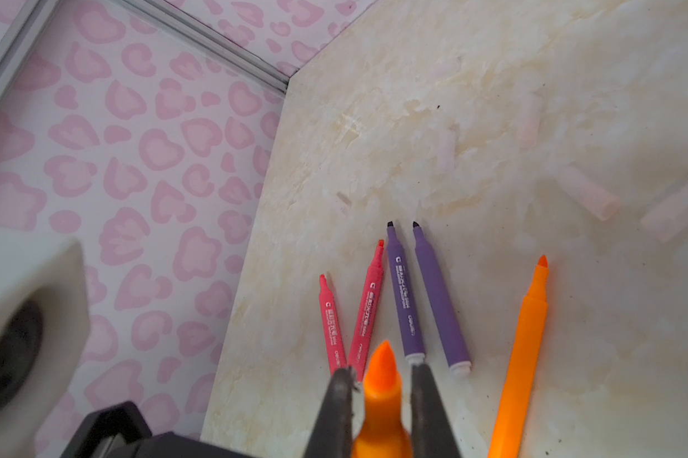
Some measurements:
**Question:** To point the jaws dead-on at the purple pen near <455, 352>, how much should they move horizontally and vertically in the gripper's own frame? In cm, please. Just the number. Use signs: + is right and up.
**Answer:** [+5.7, -13.0]

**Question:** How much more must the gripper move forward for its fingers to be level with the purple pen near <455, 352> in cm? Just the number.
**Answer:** 11.7

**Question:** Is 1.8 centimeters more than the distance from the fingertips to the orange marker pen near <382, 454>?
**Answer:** nope

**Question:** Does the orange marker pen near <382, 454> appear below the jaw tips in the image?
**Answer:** yep

